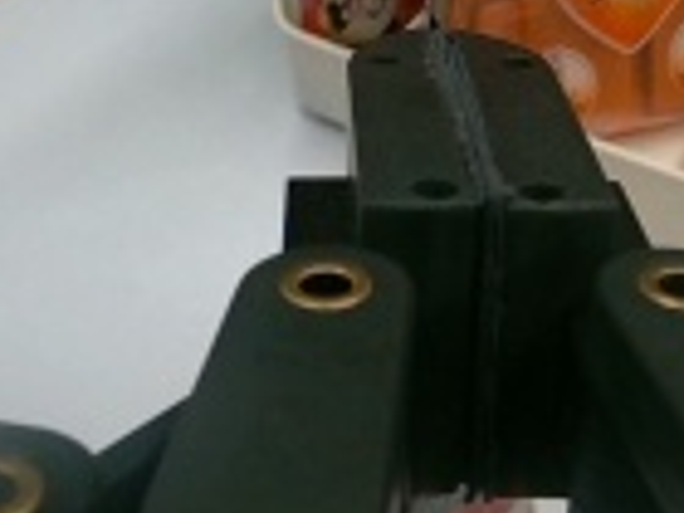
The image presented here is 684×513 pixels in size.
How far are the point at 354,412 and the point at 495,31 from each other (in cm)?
33.1

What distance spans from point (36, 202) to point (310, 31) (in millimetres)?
128

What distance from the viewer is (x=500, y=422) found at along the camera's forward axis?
0.093 metres

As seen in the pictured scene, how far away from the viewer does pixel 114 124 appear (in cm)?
45.4

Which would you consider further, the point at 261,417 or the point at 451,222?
the point at 451,222

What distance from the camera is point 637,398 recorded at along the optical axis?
2.79 inches

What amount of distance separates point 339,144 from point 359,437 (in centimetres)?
38.3

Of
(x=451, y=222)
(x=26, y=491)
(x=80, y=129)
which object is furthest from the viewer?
(x=80, y=129)

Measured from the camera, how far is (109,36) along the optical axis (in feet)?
1.635

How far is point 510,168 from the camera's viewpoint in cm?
9.3

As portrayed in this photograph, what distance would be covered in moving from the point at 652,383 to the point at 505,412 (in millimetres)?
26

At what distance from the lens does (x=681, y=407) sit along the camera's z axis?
0.212 feet

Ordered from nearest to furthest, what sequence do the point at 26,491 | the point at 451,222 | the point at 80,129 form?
1. the point at 26,491
2. the point at 451,222
3. the point at 80,129

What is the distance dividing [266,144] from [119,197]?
0.064m

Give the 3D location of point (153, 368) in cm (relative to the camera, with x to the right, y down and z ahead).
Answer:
(-6.4, 3.8, 36.8)

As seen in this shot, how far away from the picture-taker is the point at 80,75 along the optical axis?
1.567 ft

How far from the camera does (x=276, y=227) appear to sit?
411mm

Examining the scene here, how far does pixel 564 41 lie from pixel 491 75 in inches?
10.96

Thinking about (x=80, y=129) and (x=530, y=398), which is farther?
(x=80, y=129)

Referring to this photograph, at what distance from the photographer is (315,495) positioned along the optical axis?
0.059 meters

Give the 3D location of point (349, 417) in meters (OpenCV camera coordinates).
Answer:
(0.001, 0.010, 0.065)

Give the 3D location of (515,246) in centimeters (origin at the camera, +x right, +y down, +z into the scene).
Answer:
(1.4, -0.1, 8.7)

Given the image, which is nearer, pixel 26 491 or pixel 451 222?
pixel 26 491
